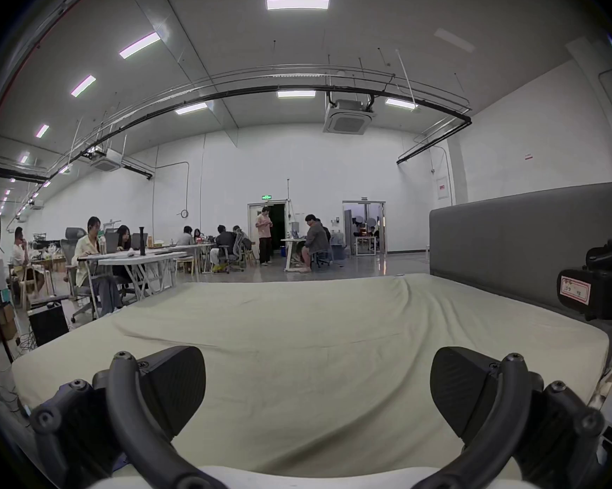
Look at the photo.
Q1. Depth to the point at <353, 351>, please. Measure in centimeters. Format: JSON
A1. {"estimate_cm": 49.2}

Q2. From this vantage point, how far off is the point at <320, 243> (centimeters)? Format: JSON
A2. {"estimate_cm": 439.7}

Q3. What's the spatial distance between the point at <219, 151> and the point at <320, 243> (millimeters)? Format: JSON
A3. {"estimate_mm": 5934}

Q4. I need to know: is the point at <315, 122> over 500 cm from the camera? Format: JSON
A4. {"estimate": true}

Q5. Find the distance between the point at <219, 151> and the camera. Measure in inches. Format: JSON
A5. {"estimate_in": 276.4}

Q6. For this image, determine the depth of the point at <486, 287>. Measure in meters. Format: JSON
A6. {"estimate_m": 0.781}

